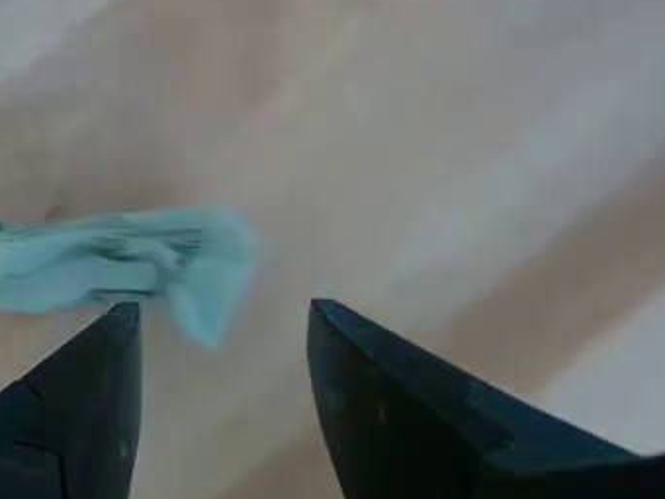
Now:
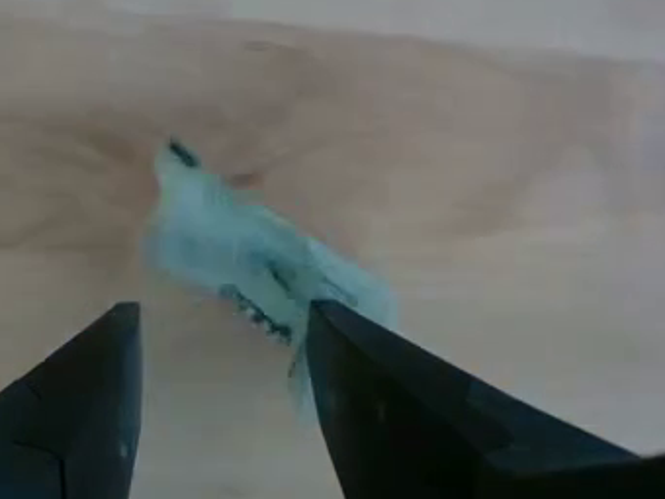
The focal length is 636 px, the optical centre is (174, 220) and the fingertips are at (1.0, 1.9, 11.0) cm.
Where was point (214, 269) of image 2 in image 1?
[61, 284]
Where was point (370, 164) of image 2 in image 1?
[148, 123]
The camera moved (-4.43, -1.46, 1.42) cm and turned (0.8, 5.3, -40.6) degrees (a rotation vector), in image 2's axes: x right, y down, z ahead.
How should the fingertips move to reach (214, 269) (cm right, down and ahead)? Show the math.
Match in image 1: (61, 284)
Lens distortion: small
Without the rotation = (61, 284) rotated by (-0.8, -5.3, 40.6) degrees = (-14, 182)
Disparity in x = -14 - 214 = -228 px
Pixels from centre = -14 - 174 = -188 px
Depth = (focal length × move right - pixels from centre × move ahead) / disparity = (636 × (-4.43) - (-188) × 1.42) / (-228) = (-2817.48 - (-266.96)) / (-228) = -2550.52 / (-228) = 11.2 cm
Right of the camera = (x - centre x) × depth / focal length = (214 - 174) × 11.2 / 636 = 0.7 cm
Down from the camera = (y - centre y) × depth / focal length = (269 - 220) × 11.2 / 636 = 0.9 cm
Offset = (right, down, depth) - fingertips = (0.7, 0.9, 11.2) - (1.0, 1.9, 11.0) = (-0.3, -1.0, 0.2) cm
Would the fingertips close on that exact spot? maybe
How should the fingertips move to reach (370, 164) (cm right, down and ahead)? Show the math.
Match in image 1: (148, 123)
Lens distortion: small
Without the rotation = (148, 123) rotated by (-0.8, -5.3, 40.6) degrees = (160, 118)
Disparity in x = 160 - 370 = -210 px
Pixels from centre = 160 - 174 = -14 px
Depth = (focal length × move right - pixels from centre × move ahead) / disparity = (636 × (-4.43) - (-14) × 1.42) / (-210) = (-2817.48 - (-19.88)) / (-210) = -2797.6 / (-210) = 13.3 cm
Right of the camera = (x - centre x) × depth / focal length = (370 - 174) × 13.3 / 636 = 4.1 cm
Down from the camera = (y - centre y) × depth / focal length = (164 - 220) × 13.3 / 636 = -1.2 cm
Offset = (right, down, depth) - fingertips = (4.1, -1.2, 13.3) - (1.0, 1.9, 11.0) = (3.1, -3.1, 2.3) cm
Would the fingertips close on that exact spot? no
